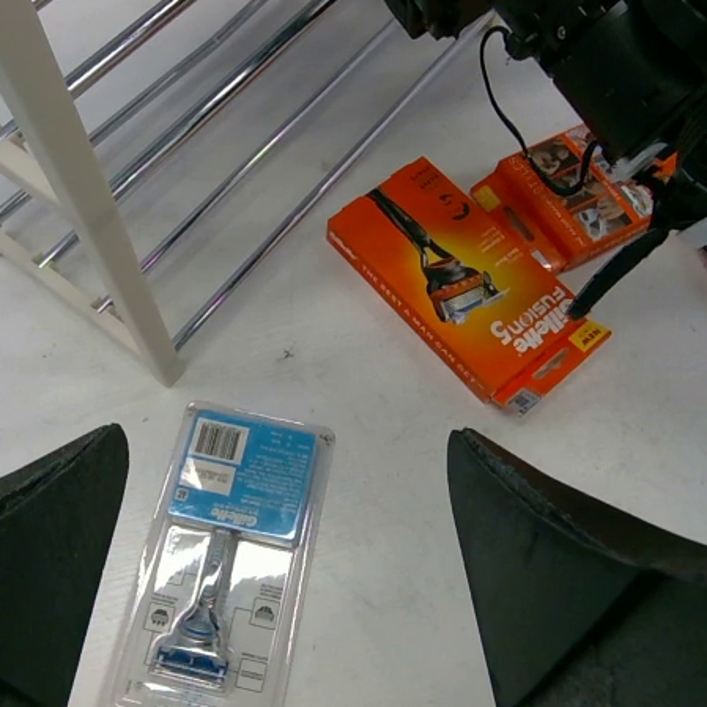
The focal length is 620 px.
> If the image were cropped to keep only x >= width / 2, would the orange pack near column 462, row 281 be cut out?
No.
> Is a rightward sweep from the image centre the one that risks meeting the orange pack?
Yes.
